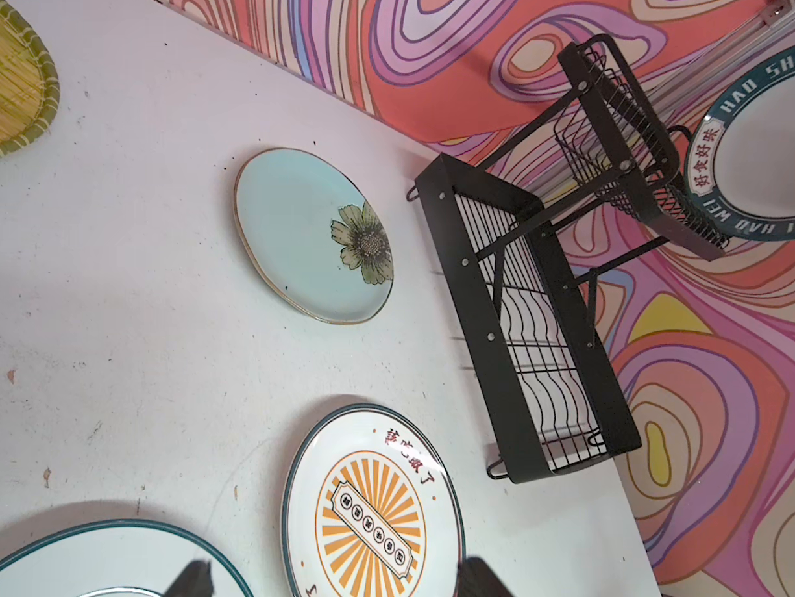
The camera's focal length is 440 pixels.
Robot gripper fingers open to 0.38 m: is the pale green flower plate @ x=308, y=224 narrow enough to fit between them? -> yes
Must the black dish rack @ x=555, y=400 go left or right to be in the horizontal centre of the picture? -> left
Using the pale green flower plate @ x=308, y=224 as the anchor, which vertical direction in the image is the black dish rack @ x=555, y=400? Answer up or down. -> down
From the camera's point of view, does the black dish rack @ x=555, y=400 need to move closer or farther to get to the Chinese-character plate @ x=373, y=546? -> closer
